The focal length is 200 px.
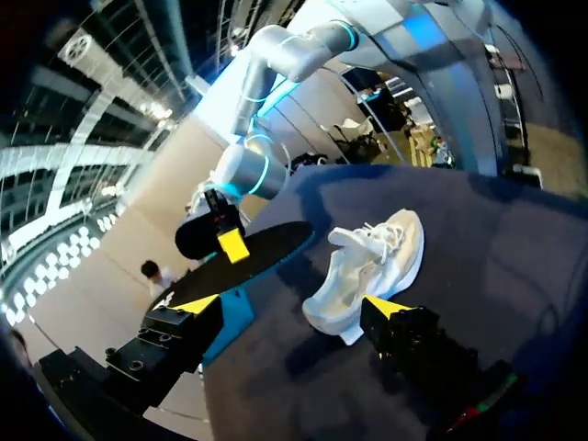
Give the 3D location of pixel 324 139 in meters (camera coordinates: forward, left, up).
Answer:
(2.310, -0.418, 1.107)

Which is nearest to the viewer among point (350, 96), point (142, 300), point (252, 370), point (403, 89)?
point (252, 370)

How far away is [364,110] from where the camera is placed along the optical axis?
7.208 ft

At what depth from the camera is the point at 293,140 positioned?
225.9cm

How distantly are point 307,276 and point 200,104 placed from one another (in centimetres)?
206.1

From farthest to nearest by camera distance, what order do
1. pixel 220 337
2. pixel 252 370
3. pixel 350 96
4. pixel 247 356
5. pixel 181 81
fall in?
pixel 181 81 > pixel 350 96 > pixel 220 337 > pixel 247 356 > pixel 252 370

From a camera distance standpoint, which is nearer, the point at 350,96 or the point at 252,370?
the point at 252,370

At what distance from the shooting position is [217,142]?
6.966 feet

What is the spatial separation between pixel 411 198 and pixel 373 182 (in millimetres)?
170

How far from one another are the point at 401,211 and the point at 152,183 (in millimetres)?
2753

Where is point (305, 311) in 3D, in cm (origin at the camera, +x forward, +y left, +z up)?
(28.2, -2.1, -13.5)

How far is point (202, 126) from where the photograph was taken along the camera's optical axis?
1991 mm

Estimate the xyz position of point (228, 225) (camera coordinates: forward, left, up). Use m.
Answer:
(0.254, 0.087, -0.001)

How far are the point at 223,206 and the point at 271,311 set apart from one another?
370mm

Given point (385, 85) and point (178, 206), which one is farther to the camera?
point (178, 206)

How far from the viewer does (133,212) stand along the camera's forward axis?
6.773 feet

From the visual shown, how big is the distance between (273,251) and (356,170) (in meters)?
0.60

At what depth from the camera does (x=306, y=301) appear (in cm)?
29.9

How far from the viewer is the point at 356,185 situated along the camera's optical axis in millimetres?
623

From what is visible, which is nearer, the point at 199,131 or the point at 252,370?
the point at 252,370

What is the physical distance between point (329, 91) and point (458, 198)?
96.61 inches

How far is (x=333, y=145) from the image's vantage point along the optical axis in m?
2.36

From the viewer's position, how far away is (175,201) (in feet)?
7.40
